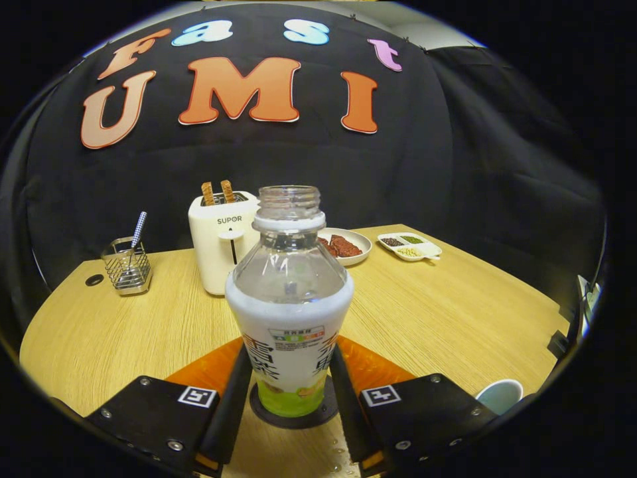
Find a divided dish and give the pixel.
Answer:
[411,247]

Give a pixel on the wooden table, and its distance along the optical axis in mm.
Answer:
(127,332), 193 mm

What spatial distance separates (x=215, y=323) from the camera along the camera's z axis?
0.263 m

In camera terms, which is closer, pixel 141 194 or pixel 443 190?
pixel 141 194

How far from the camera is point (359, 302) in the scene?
13.64 inches

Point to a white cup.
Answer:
(499,395)

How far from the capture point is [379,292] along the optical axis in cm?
37.7

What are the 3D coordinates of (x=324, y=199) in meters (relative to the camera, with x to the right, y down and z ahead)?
(0.021, -0.140, 0.665)

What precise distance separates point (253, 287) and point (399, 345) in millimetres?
273

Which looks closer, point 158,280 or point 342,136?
point 158,280

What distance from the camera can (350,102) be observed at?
591 mm

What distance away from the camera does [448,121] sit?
82.2 centimetres

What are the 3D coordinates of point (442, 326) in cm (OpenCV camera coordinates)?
(21.6, 16.3, 29.6)

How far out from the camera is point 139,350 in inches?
6.88

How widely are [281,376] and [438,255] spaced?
1.872 feet

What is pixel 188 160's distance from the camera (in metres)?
0.457

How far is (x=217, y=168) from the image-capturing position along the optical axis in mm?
500

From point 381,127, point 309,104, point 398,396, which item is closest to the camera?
point 398,396

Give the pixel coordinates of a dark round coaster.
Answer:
(292, 418)

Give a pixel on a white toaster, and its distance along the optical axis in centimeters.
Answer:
(223, 249), 29.7 centimeters

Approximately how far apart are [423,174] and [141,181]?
3.349 feet

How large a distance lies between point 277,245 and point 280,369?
0.251 feet

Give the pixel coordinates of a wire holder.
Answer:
(127, 269)
